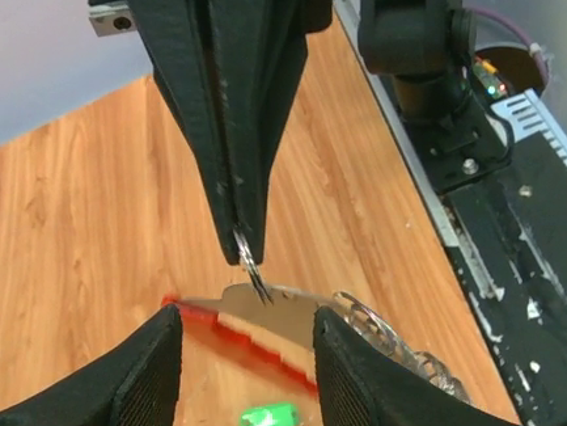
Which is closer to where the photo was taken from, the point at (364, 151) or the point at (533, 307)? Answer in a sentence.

Between the point at (364, 151) and the point at (533, 307), the one closer to the camera is the point at (533, 307).

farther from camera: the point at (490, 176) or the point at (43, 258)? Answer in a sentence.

Between the point at (43, 258) and the point at (490, 176), the one that lies farther from the camera is the point at (43, 258).

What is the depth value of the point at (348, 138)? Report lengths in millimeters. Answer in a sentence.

The distance between the lens and the point at (348, 138) is 588 millimetres.

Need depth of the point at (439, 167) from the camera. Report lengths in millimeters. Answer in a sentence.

The distance between the camera and the point at (439, 167) comes out to 527 millimetres.

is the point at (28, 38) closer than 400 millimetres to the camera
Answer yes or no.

No.

